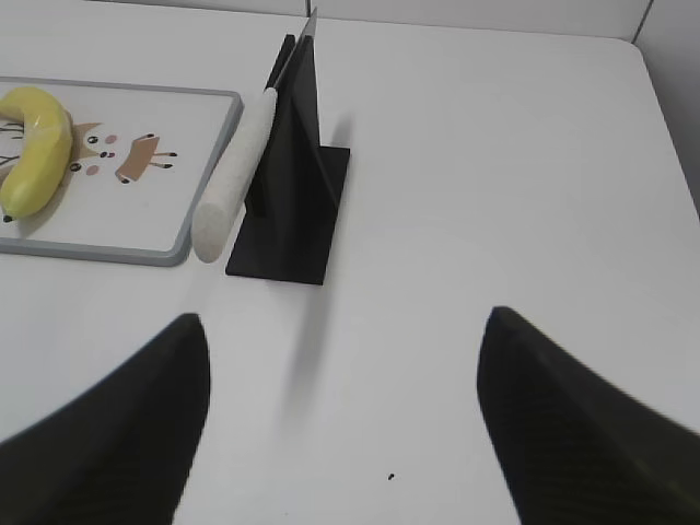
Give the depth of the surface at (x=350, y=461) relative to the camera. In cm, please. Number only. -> 33.8
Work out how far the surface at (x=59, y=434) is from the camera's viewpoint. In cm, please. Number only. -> 7.4
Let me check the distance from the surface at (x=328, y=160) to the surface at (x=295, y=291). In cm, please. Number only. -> 14.4
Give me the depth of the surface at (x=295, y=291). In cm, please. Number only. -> 41.6
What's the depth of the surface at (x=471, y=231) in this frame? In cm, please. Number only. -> 45.2
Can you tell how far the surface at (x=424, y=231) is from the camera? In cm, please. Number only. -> 45.2
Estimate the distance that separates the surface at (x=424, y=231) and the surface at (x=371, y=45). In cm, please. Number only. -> 28.2
